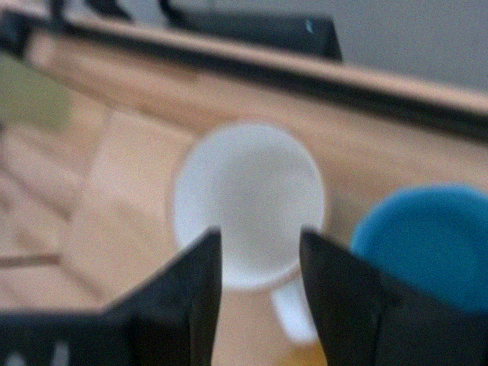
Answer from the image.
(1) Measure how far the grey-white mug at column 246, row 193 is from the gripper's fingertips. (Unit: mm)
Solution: 87 mm
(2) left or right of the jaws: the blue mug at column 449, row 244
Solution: right
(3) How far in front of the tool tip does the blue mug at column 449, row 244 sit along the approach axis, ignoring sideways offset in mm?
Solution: 104 mm
